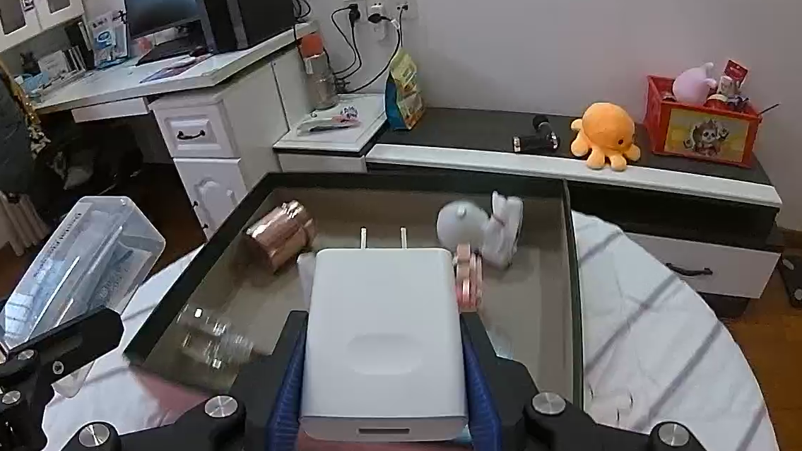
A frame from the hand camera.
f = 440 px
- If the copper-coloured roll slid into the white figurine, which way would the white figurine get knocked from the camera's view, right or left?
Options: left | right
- right
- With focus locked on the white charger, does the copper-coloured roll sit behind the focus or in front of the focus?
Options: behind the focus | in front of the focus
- behind the focus
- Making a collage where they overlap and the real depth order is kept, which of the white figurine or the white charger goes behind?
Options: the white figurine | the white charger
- the white figurine
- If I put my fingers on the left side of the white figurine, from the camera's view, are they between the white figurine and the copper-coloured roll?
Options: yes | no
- yes
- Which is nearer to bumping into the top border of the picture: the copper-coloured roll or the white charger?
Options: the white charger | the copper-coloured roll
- the copper-coloured roll
